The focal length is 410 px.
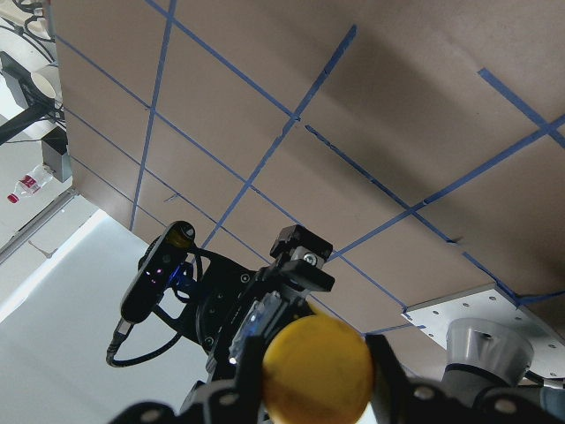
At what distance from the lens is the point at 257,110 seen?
0.665 meters

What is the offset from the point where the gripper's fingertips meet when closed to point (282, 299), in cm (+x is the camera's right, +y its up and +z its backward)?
(-1.3, 0.0, -11.8)

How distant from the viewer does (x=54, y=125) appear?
4.021 ft

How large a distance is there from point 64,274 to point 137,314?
1940 millimetres

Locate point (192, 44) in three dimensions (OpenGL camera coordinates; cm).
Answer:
(-13.9, 25.8, -62.6)

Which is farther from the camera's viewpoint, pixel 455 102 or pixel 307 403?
pixel 455 102

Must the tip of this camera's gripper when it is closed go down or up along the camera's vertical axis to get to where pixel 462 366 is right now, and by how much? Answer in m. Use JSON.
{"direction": "down", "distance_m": 0.211}

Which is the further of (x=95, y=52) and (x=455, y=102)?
(x=95, y=52)

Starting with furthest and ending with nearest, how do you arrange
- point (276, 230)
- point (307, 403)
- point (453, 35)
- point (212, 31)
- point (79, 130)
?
1. point (79, 130)
2. point (276, 230)
3. point (212, 31)
4. point (453, 35)
5. point (307, 403)

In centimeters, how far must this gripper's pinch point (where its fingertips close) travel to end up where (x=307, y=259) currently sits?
11.0

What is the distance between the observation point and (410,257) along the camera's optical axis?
748mm

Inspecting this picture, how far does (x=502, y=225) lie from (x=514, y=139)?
155 millimetres

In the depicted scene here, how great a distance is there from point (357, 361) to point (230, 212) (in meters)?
0.827

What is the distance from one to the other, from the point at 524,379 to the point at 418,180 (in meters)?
0.508

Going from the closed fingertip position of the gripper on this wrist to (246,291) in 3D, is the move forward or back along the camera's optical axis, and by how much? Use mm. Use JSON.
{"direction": "forward", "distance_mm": 164}

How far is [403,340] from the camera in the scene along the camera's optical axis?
3.250 ft

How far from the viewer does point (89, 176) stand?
3.937 ft

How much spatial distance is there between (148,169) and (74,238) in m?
1.326

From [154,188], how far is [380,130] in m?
0.678

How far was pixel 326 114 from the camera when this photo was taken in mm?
600

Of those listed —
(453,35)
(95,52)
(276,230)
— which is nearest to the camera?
(453,35)

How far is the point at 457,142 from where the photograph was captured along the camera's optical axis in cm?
52.7

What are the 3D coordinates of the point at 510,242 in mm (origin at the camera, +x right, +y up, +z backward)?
(335, -43, -604)

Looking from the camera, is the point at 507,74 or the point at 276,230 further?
the point at 276,230

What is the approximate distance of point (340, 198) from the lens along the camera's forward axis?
0.724 metres

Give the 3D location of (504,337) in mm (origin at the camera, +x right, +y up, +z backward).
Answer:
(387, -218, -717)

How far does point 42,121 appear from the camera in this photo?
122.1 cm
